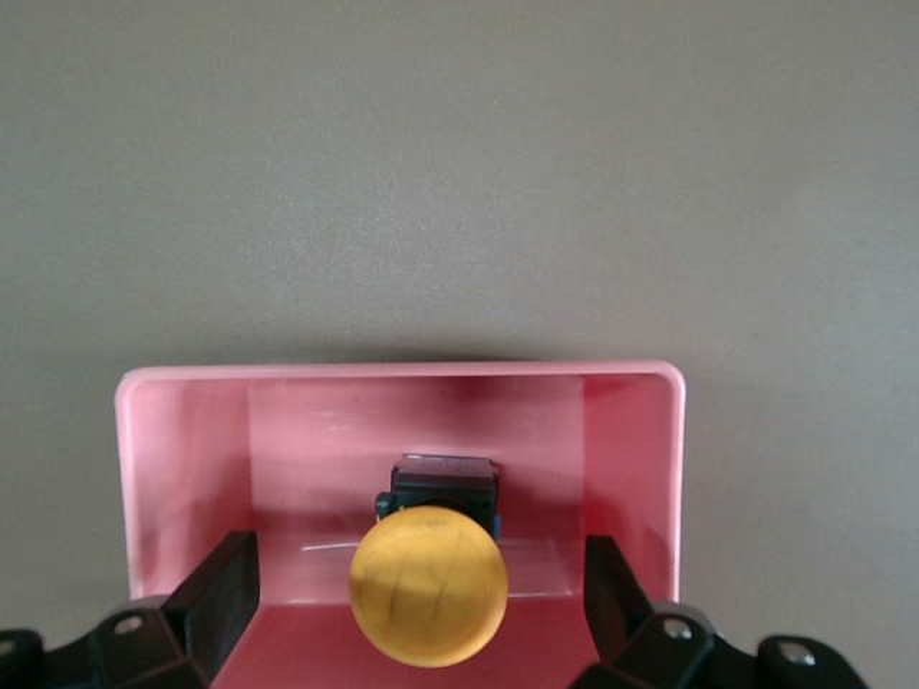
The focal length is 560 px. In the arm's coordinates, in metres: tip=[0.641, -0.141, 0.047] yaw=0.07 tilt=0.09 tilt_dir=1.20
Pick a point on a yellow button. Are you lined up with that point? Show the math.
Yellow button: pixel (428, 574)
Going straight down, the gripper lands at: (426, 548)
Offset right in the image ≈ 0.001 m
Offset up in the image ≈ 0.008 m (measured parallel to the ground, though from here the point appears below the landing spot)
Image right, in the arm's axes = (cos(yaw), sin(yaw)) = (cos(0.07), sin(0.07)) = (0.998, 0.070)
Image up, in the arm's axes = (-sin(yaw), cos(yaw)) = (-0.070, 0.998)
Move = offset right × image right + offset up × image up = 0.001 × (0.998, 0.070) + 0.008 × (-0.070, 0.998) = (0.000, 0.008) m
New position = tip + move = (0.641, -0.141) + (0.000, 0.008) = (0.641, -0.133) m
Distance to move = √(0.000² + 0.008²) = 0.008 m
Lined up (within 0.02 m)? 0.008 < 0.02, so yes
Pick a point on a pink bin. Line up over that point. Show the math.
Pink bin: pixel (276, 451)
Going straight down, the gripper lands at: (426, 548)
Offset right in the image ≈ -0.058 m
Offset up in the image ≈ 0.020 m
Image right, in the arm's axes = (cos(yaw), sin(yaw)) = (cos(0.07), sin(0.07)) = (0.998, 0.070)
Image up, in the arm's axes = (-sin(yaw), cos(yaw)) = (-0.070, 0.998)
Move = offset right × image right + offset up × image up = -0.058 × (0.998, 0.070) + 0.020 × (-0.070, 0.998) = (-0.059, 0.016) m
New position = tip + move = (0.641, -0.141) + (-0.059, 0.016) = (0.582, -0.125) m
Distance to move = √((-0.059)² + 0.016²) = 0.061 m
Lined up before the move (within 0.02 m)? 0.061 ≥ 0.02, so no
